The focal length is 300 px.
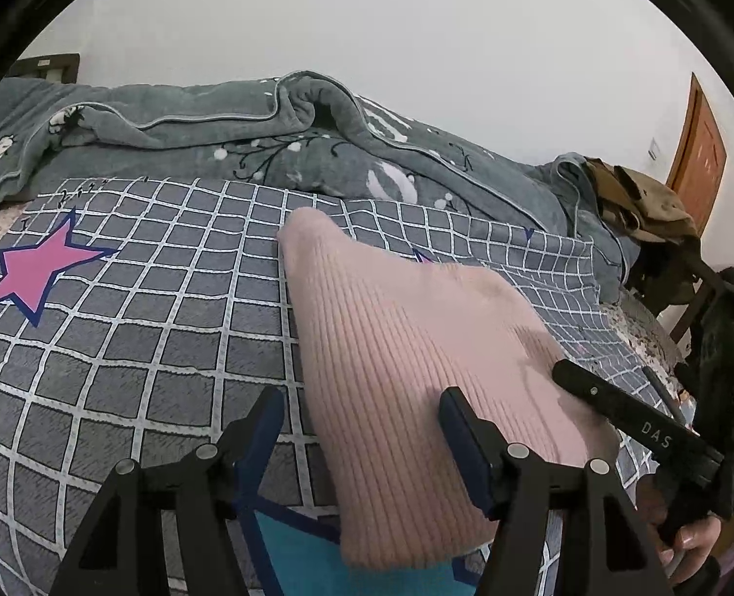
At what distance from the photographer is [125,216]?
245 mm

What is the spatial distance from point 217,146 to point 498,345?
1.421 feet

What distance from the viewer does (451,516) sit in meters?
0.084

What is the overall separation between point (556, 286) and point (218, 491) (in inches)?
24.28

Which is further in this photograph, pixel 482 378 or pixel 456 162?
pixel 456 162

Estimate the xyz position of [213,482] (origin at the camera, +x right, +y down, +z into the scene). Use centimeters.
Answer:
(-4.0, 4.8, 6.0)

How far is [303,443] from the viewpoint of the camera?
13.7 cm

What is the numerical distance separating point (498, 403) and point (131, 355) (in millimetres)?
207

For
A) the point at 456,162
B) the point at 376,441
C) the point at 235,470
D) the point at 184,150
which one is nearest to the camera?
the point at 235,470

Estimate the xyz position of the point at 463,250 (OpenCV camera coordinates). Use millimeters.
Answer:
(153, -77, 457)

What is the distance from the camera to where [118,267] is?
19.5cm

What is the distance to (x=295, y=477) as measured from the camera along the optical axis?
11.9 centimetres

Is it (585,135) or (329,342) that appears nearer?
(329,342)

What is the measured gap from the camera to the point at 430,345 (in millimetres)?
148

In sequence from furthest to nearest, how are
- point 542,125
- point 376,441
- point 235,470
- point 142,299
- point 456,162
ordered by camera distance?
point 542,125 > point 456,162 > point 142,299 > point 376,441 > point 235,470

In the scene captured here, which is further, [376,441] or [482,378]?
[482,378]

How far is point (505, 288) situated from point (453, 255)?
0.191 m

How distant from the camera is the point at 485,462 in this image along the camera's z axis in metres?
0.070

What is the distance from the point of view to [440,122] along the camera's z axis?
74.5cm

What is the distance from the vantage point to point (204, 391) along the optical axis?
141 millimetres

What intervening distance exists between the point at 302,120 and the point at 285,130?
3.3 centimetres

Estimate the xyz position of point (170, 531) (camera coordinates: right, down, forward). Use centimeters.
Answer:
(-8.3, 9.7, 7.6)

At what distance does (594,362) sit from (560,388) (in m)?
0.210
